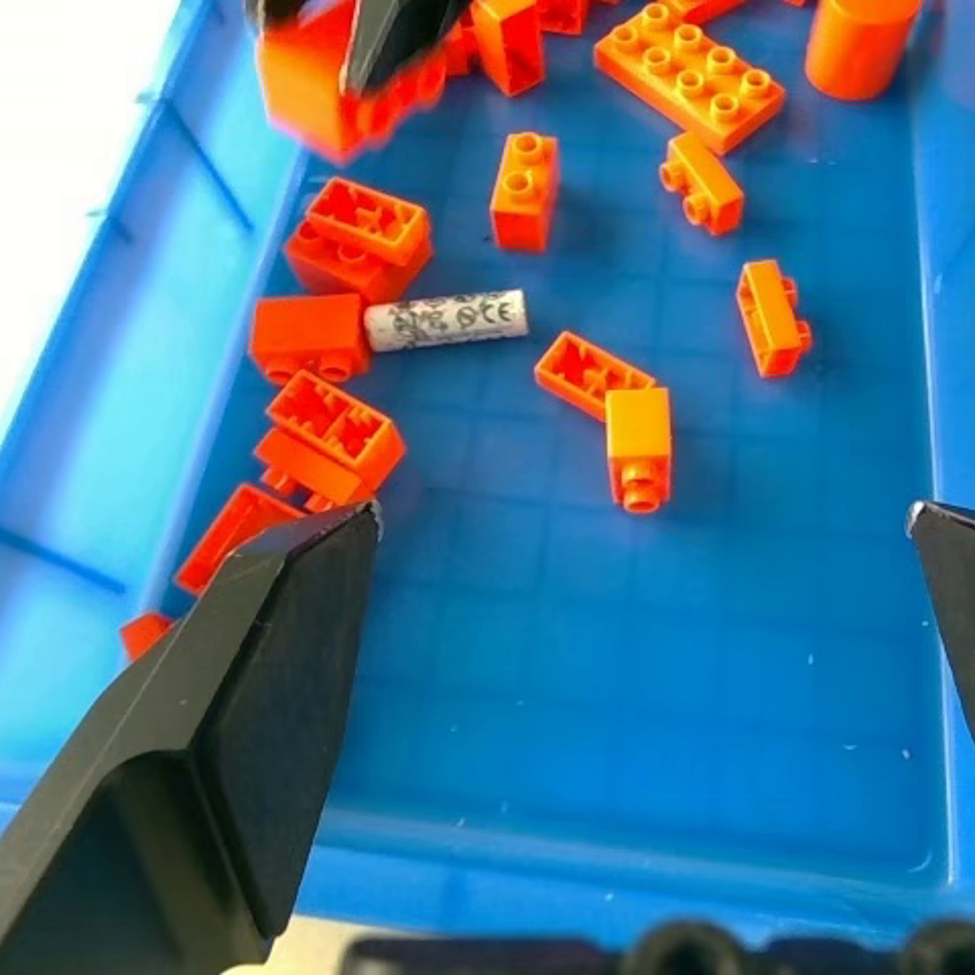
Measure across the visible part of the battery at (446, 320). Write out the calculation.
Real span ≈ 4.4 cm
Edge pixels: (367, 330), (524, 312)
Apparent span = √((524 − 367)² + (330 − 312)²) = 158 px
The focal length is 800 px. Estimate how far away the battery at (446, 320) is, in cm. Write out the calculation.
Distance from the camera = focal length × real span ÷ apparent span = 800 × 4.4 ÷ 158 = 22.3 cm
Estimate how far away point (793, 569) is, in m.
0.204
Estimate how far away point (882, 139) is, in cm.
25.5
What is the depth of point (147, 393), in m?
0.193
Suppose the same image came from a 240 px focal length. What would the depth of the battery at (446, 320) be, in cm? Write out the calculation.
Distance from the camera = focal length × real span ÷ apparent span = 240 × 4.4 ÷ 158 = 6.7 cm
